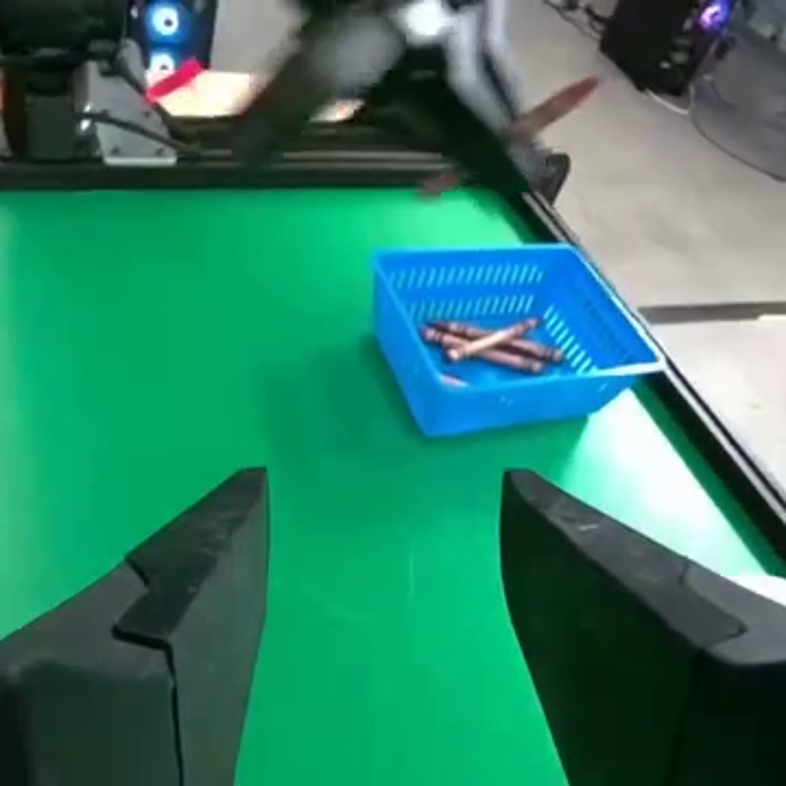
Question: Would the brown crayon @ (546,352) survive a crop that discards the left half of the image?
Answer: Yes

Question: From the camera's view, which side of the gripper, right or left, is the same side the brown crayon is on?
Answer: Right

